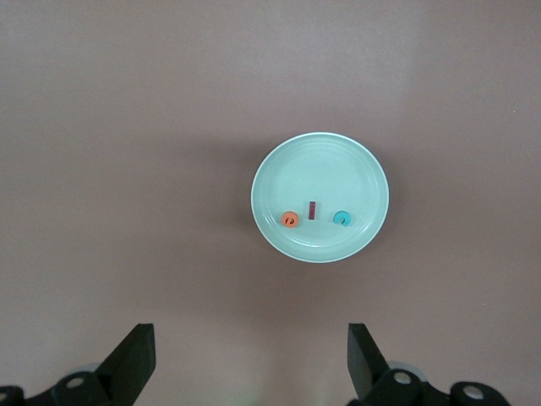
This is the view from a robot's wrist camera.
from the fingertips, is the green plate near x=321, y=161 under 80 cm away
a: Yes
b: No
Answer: a
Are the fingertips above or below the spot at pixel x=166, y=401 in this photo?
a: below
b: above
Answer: b
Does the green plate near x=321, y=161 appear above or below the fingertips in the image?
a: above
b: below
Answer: a
